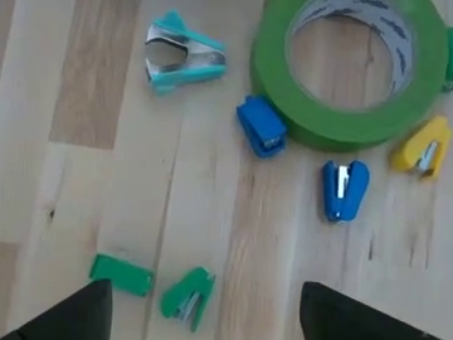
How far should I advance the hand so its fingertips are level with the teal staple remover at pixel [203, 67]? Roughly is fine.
0.20 m.

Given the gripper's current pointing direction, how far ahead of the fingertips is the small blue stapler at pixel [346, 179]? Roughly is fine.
0.16 m.

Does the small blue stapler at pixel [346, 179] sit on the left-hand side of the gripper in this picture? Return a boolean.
False

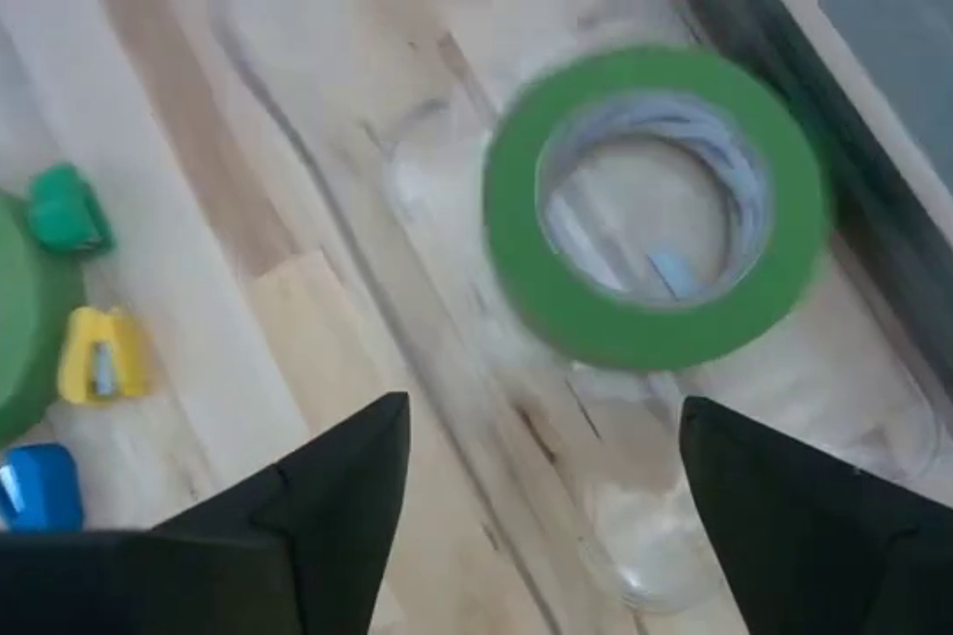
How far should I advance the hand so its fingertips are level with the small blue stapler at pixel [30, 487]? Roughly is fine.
0.09 m.

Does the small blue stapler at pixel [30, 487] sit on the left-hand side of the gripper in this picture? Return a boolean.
True

